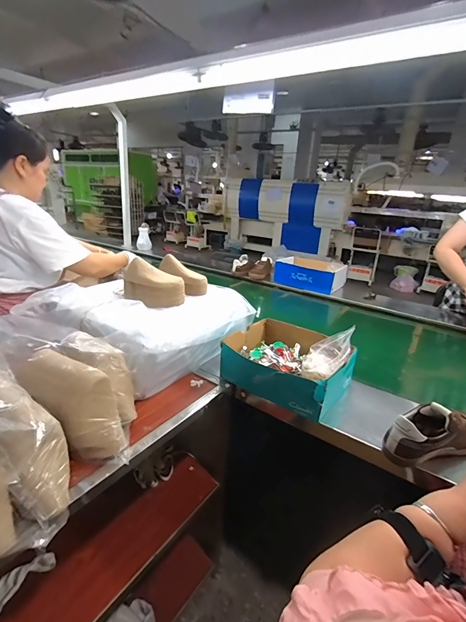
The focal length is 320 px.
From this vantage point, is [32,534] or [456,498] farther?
[32,534]

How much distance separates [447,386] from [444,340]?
237 millimetres

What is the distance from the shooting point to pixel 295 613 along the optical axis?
241mm

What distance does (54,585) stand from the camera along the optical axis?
2.134 ft

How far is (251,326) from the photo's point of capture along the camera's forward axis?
3.021ft

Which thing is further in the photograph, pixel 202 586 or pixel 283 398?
pixel 202 586

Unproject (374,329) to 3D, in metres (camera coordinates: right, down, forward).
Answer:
(0.677, 0.089, 1.521)

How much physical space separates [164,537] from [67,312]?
1.946 ft

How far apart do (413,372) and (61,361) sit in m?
1.491

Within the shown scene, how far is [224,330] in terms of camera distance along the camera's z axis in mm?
898

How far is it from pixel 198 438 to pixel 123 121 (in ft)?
7.260

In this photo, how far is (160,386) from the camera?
778 mm

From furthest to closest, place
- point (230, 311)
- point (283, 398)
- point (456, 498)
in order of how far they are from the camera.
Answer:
point (230, 311) → point (283, 398) → point (456, 498)

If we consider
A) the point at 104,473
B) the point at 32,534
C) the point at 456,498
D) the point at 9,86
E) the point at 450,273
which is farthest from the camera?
the point at 9,86

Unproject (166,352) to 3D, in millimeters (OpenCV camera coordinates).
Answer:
(-149, 93, 711)

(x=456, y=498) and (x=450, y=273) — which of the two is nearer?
(x=456, y=498)

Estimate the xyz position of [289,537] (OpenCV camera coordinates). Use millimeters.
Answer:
(150, 603, 847)

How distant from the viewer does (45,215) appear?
1014mm

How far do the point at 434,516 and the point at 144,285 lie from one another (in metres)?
0.709

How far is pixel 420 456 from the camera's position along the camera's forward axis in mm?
591

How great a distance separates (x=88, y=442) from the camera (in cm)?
56.3

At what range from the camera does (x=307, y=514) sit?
2.772 ft

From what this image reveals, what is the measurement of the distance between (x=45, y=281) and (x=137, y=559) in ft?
2.751
